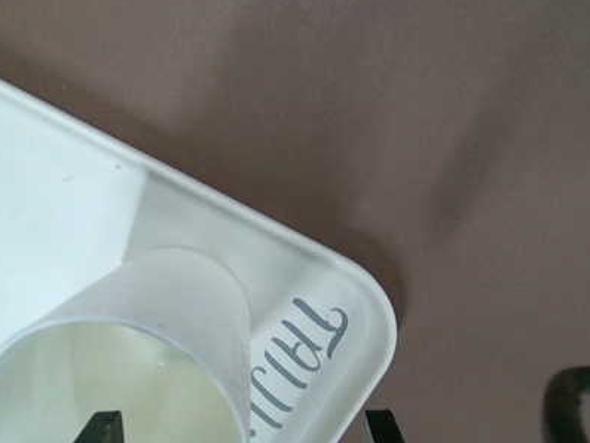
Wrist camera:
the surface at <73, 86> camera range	0.211 metres.
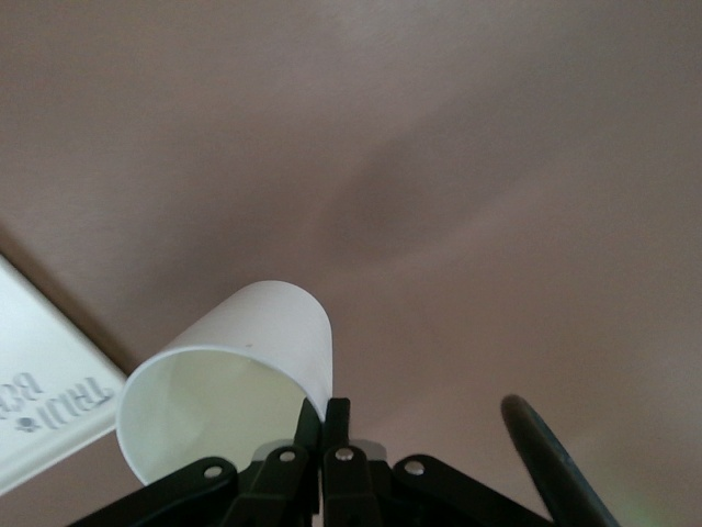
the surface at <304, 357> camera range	0.153 metres.
